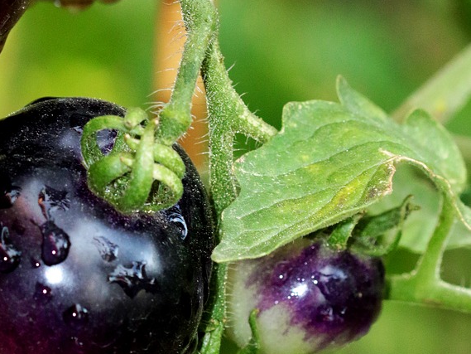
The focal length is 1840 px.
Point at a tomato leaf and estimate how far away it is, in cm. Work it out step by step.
Position in the image: (332, 172)
Opposite edges: (222, 216), (444, 129)
Span in the image = √((444 - 222)² + (216 - 129)²) = 238 px
Real span ≈ 2.9 cm
Depth = focal length · real span / span in the image = 1840 · 2.9 / 238 = 22.4 cm
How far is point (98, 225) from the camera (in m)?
0.201
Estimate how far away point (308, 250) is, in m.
0.225
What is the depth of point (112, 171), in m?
0.200
